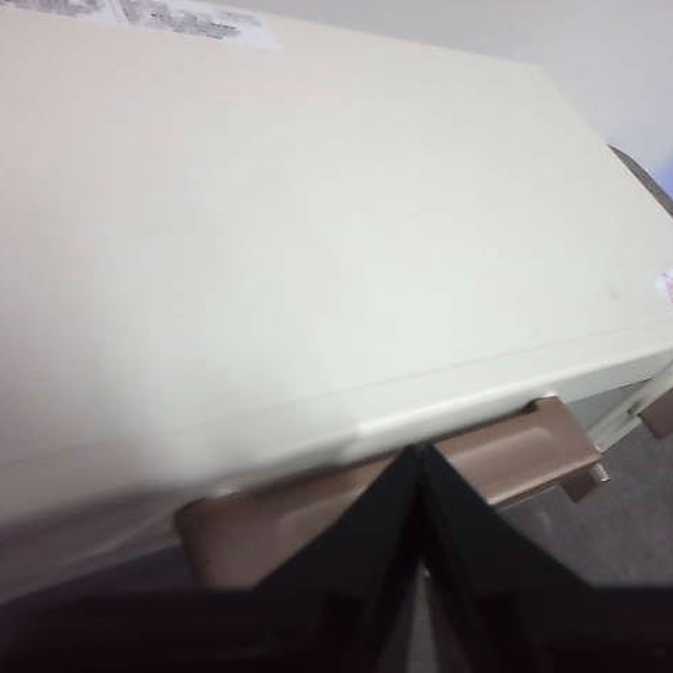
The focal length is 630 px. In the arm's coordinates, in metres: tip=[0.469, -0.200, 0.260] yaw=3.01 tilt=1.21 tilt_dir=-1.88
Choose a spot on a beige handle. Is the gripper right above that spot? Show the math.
Beige handle: pixel (506, 454)
Spot straight below the gripper: (366, 564)
Offset right in the picture ≈ 0.048 m
Offset up in the picture ≈ 0.050 m
Picture right, in the arm's axes = (cos(yaw), sin(yaw)) = (cos(3.01), sin(3.01)) = (-0.991, 0.131)
Picture up, in the arm's axes = (-sin(yaw), cos(yaw)) = (-0.131, -0.991)
Move = offset right · picture right + offset up · picture up = 0.048 · (-0.991, 0.131) + 0.050 · (-0.131, -0.991) = (-0.054, -0.043) m
New position = tip + move = (0.469, -0.200) + (-0.054, -0.043) = (0.415, -0.243) m
Distance to move = √((-0.054)² + (-0.043)²) = 0.069 m
Lined up (within 0.02 m)? 0.069 ≥ 0.02, so no
